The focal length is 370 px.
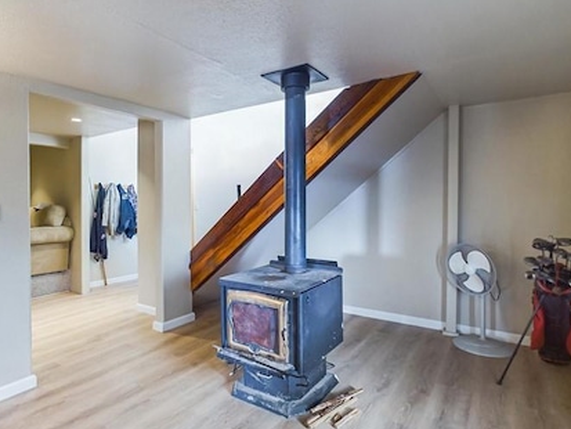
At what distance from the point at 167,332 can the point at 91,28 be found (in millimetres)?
2743

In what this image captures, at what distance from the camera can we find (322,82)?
2.72 metres

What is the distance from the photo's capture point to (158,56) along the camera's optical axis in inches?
81.7

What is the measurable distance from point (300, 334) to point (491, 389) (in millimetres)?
1399

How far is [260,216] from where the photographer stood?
3395mm

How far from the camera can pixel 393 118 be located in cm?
305

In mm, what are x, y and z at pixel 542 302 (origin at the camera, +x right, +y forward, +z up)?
(1875, 3015, -635)

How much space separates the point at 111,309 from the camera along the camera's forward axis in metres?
4.16

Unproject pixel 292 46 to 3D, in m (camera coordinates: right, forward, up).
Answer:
(0.03, 2.05, 0.95)

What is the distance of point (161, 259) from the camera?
3508 millimetres

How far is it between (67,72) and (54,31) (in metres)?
0.64

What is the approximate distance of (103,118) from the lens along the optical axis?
3.80m

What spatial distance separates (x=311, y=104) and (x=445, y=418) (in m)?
3.46

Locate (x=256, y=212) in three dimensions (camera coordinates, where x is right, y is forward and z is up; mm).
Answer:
(-292, 3440, 30)

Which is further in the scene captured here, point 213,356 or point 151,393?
point 213,356

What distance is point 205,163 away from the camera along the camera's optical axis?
17.6 ft

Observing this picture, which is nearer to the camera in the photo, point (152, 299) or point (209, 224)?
point (152, 299)

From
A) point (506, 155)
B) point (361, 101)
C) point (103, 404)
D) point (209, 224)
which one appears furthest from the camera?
point (209, 224)

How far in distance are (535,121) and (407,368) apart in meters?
2.35

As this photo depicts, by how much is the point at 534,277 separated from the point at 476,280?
0.48 m

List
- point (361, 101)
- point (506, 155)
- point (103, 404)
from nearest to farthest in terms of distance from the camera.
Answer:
point (103, 404), point (361, 101), point (506, 155)

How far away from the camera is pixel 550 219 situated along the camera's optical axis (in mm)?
3383
